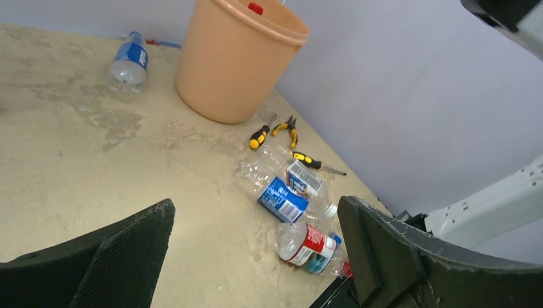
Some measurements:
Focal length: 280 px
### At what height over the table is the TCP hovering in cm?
25.9 centimetres

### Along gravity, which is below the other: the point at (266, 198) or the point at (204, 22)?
The point at (266, 198)

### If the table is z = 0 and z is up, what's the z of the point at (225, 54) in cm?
15.5 centimetres

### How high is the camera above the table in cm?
36.1 centimetres

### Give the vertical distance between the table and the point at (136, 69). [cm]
4.7 centimetres

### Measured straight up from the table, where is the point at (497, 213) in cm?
24.1 centimetres

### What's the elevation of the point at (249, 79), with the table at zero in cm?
12.7 centimetres

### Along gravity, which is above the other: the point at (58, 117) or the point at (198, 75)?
The point at (198, 75)

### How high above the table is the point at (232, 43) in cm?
17.9 centimetres

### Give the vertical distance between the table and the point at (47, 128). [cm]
0.0 centimetres

